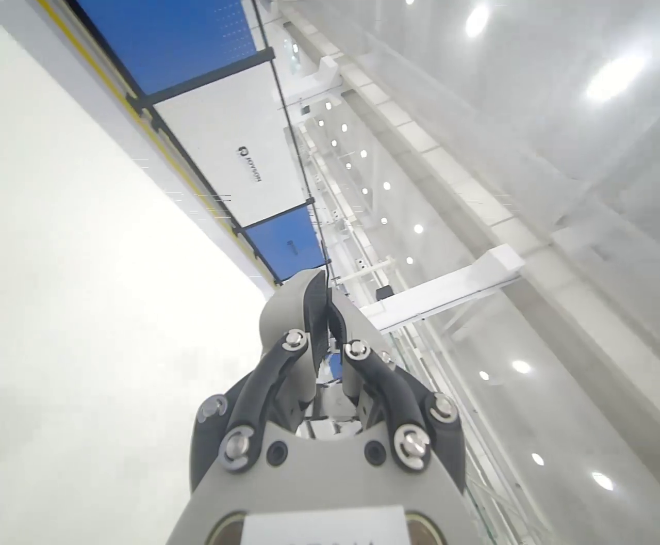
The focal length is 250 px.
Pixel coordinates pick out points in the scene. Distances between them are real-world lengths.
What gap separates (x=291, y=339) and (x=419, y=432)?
2.00 inches

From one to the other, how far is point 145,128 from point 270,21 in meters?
6.571

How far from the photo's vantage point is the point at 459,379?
4.936 m

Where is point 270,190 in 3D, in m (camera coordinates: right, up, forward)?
(-0.591, 1.038, 2.462)

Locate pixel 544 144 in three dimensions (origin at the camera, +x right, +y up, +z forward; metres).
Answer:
(2.632, 1.744, 2.757)

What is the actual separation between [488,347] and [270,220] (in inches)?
173.91

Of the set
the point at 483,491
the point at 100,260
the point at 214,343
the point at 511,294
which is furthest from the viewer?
the point at 483,491

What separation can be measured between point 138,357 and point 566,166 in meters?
4.103

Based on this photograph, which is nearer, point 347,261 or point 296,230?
point 296,230

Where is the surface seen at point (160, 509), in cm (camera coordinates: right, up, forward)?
(-16.2, -21.5, 22.0)

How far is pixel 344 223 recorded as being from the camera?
5.953 m

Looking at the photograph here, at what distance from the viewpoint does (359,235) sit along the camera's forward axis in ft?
19.792

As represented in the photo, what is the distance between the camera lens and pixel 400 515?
4.8 centimetres

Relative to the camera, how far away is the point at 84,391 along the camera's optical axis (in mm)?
201

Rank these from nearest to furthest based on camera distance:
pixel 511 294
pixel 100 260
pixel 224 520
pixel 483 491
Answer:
pixel 224 520, pixel 100 260, pixel 511 294, pixel 483 491

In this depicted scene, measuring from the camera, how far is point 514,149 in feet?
10.126

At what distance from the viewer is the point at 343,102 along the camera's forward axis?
19.239ft

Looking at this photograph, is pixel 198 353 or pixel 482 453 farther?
pixel 482 453

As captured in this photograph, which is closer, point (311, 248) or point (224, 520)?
point (224, 520)

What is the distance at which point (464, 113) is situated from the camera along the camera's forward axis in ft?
11.620

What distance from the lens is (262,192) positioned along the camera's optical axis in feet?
8.089

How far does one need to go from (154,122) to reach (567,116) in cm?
406.4

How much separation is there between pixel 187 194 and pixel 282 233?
3.879 ft
